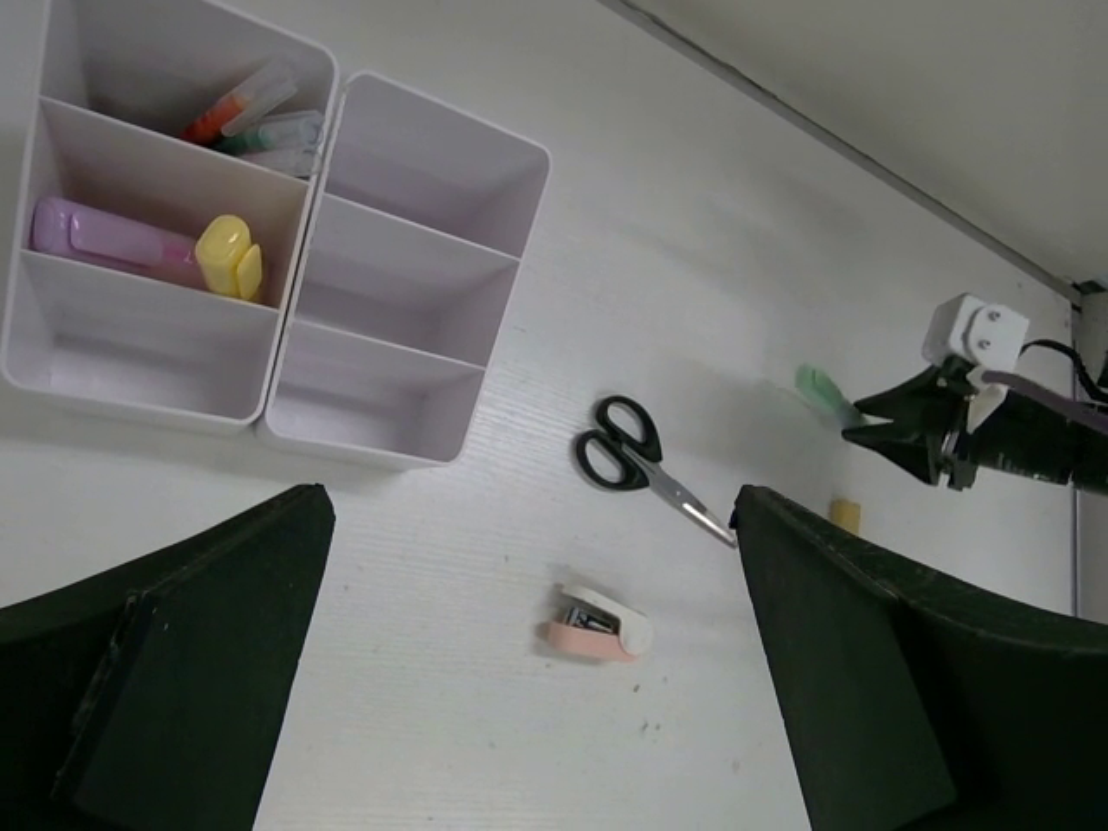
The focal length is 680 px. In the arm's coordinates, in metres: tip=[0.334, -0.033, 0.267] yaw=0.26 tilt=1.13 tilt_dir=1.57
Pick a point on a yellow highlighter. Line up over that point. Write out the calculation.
Yellow highlighter: at (231, 258)
Where the gripper would land: (326, 528)
Gap right in the picture: about -0.061 m
Gap up in the picture: about 0.097 m
Picture right, in the arm's axes = (cos(yaw), sin(yaw)) = (cos(0.26), sin(0.26)) = (0.966, 0.257)
Picture up, in the arm's axes = (-sin(yaw), cos(yaw)) = (-0.257, 0.966)
Move = gap right * picture right + gap up * picture up = -0.061 * (0.966, 0.257) + 0.097 * (-0.257, 0.966) = (-0.084, 0.078) m
Target = tip + move = (0.334, -0.033) + (-0.084, 0.078) = (0.250, 0.045) m
Distance to move = sqrt((-0.084)^2 + 0.078^2) = 0.115 m
Already lined up (within 0.02 m)? 0.115 >= 0.02, so no
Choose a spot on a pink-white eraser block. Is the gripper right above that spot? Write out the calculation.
Pink-white eraser block: at (601, 629)
Where the gripper would land: (326, 528)
Gap right in the picture: about 0.166 m
Gap up in the picture: about -0.063 m
Picture right, in the arm's axes = (cos(yaw), sin(yaw)) = (cos(0.26), sin(0.26)) = (0.966, 0.257)
Picture up, in the arm's axes = (-sin(yaw), cos(yaw)) = (-0.257, 0.966)
Move = gap right * picture right + gap up * picture up = 0.166 * (0.966, 0.257) + (-0.063) * (-0.257, 0.966) = (0.177, -0.018) m
Target = tip + move = (0.334, -0.033) + (0.177, -0.018) = (0.511, -0.051) m
Distance to move = sqrt(0.177^2 + (-0.018)^2) = 0.178 m
Lined up (within 0.02 m)? 0.178 >= 0.02, so no
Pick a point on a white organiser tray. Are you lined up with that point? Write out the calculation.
White organiser tray: at (321, 193)
Where the gripper would land: (326, 528)
Gap right in the picture: about -0.029 m
Gap up in the picture: about 0.133 m
Picture right, in the arm's axes = (cos(yaw), sin(yaw)) = (cos(0.26), sin(0.26)) = (0.966, 0.257)
Picture up, in the arm's axes = (-sin(yaw), cos(yaw)) = (-0.257, 0.966)
Move = gap right * picture right + gap up * picture up = -0.029 * (0.966, 0.257) + 0.133 * (-0.257, 0.966) = (-0.062, 0.121) m
Target = tip + move = (0.334, -0.033) + (-0.062, 0.121) = (0.272, 0.088) m
Distance to move = sqrt((-0.062)^2 + 0.121^2) = 0.136 m
Lined up (within 0.02 m)? 0.136 >= 0.02, so no
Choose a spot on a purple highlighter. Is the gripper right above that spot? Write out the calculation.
Purple highlighter: at (104, 239)
Where the gripper would land: (326, 528)
Gap right in the picture: about -0.106 m
Gap up in the picture: about 0.109 m
Picture right, in the arm's axes = (cos(yaw), sin(yaw)) = (cos(0.26), sin(0.26)) = (0.966, 0.257)
Picture up, in the arm's axes = (-sin(yaw), cos(yaw)) = (-0.257, 0.966)
Move = gap right * picture right + gap up * picture up = -0.106 * (0.966, 0.257) + 0.109 * (-0.257, 0.966) = (-0.130, 0.078) m
Target = tip + move = (0.334, -0.033) + (-0.130, 0.078) = (0.204, 0.045) m
Distance to move = sqrt((-0.130)^2 + 0.078^2) = 0.152 m
Lined up (within 0.02 m)? 0.152 >= 0.02, so no
